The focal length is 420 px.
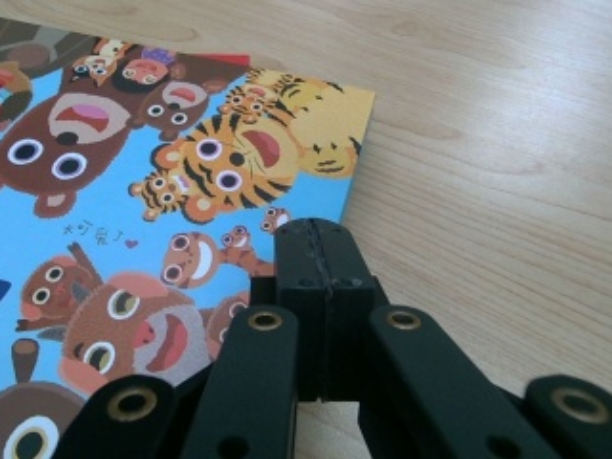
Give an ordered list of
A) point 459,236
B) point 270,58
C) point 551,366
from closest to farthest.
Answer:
1. point 551,366
2. point 459,236
3. point 270,58

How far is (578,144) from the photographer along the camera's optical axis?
0.177m

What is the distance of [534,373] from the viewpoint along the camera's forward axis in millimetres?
128

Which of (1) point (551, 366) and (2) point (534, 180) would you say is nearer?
(1) point (551, 366)

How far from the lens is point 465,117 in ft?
0.599

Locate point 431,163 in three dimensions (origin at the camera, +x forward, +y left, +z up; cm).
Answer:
(16.8, -4.9, 2.6)

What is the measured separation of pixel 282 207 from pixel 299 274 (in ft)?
0.188

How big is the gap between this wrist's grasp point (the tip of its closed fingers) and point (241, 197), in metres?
0.041

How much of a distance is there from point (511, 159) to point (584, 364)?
0.080m

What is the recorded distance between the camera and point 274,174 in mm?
148

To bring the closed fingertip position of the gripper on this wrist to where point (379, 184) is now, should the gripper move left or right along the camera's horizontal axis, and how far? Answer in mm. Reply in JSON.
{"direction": "right", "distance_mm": 28}

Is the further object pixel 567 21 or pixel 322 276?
pixel 567 21

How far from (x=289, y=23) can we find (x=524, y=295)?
16.6 cm

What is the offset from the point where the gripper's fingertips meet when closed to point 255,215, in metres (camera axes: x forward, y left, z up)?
(0.025, 0.017, 0.011)

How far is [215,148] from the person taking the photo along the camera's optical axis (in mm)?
151

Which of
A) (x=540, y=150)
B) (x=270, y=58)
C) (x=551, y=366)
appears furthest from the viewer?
(x=270, y=58)

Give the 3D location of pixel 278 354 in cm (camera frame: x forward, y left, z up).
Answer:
(6.2, 0.4, -1.9)

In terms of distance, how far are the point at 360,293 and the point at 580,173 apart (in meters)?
0.138

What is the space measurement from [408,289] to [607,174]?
0.097 meters

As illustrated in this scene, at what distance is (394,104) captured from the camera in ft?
0.607

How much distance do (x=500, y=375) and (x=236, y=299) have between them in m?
0.081

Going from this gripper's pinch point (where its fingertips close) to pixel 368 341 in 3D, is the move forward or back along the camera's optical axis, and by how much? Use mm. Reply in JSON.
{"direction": "back", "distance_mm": 41}

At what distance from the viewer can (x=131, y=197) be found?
0.137 meters

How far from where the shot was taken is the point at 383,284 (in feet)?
0.459

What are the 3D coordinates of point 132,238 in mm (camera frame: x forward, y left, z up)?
(130, 56, -3)

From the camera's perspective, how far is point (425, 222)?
0.154 m

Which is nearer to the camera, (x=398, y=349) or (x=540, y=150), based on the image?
(x=398, y=349)
